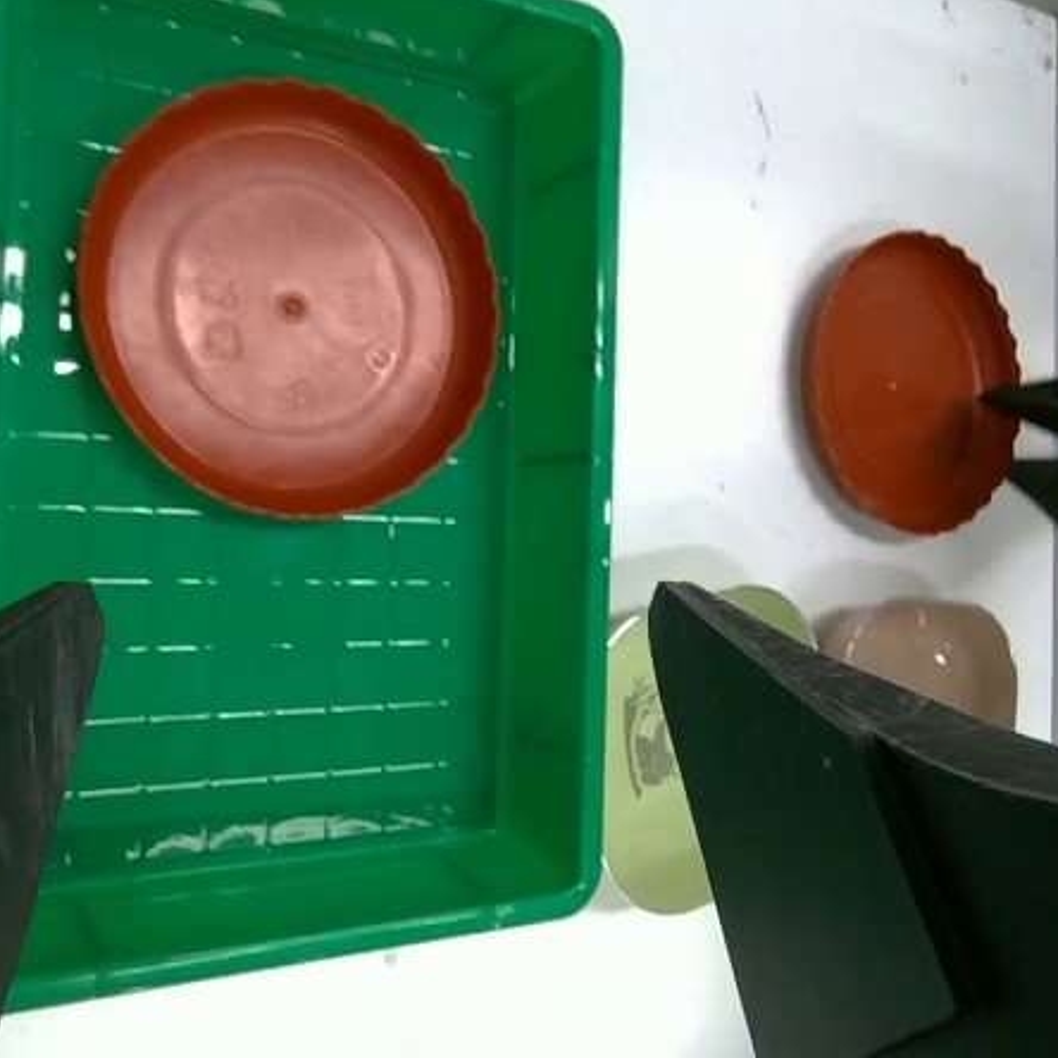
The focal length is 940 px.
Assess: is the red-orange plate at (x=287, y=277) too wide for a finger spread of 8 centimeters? yep
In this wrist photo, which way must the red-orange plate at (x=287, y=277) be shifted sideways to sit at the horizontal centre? right
